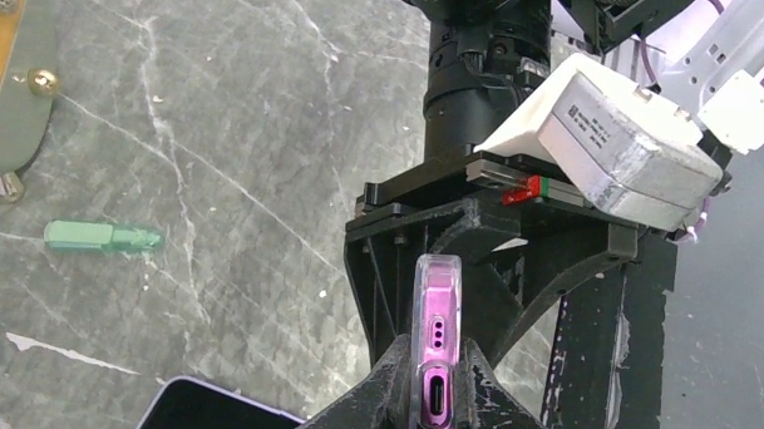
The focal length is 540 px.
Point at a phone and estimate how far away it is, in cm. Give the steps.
Location: (196, 409)
Opposite edges: (151, 405), (284, 412)
Apparent size = √((284 - 151)² + (412 - 405)²) = 133 px
True size ≈ 9.7 cm
Depth = focal length · true size / apparent size = 540 · 9.7 / 133 = 39.4 cm
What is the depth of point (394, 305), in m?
0.243
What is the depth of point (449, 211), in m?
0.194
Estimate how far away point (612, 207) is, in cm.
15.2
